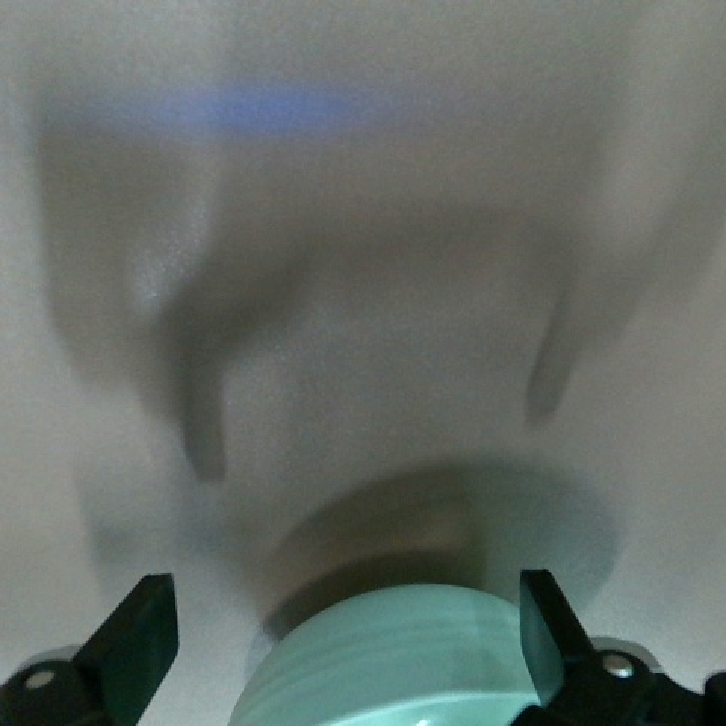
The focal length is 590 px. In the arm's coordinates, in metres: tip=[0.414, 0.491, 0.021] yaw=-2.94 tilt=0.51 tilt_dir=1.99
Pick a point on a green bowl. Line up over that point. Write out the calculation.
Green bowl: pixel (413, 654)
Spot straight below the gripper: (345, 515)
Offset right in the image ≈ 0.016 m
Offset up in the image ≈ -0.013 m
Image right, in the arm's axes = (cos(yaw), sin(yaw)) = (cos(-2.94), sin(-2.94)) = (-0.980, -0.200)
Image up, in the arm's axes = (-sin(yaw), cos(yaw)) = (0.200, -0.980)
Move = offset right · image right + offset up · image up = 0.016 · (-0.980, -0.200) + (-0.013) · (0.200, -0.980) = (-0.018, 0.010) m
Target = tip + move = (0.414, 0.491) + (-0.018, 0.010) = (0.396, 0.501) m
Length of the move = √((-0.018)² + 0.010²) = 0.021 m
Lined up already (within 0.02 m)? 0.021 ≥ 0.02, so no
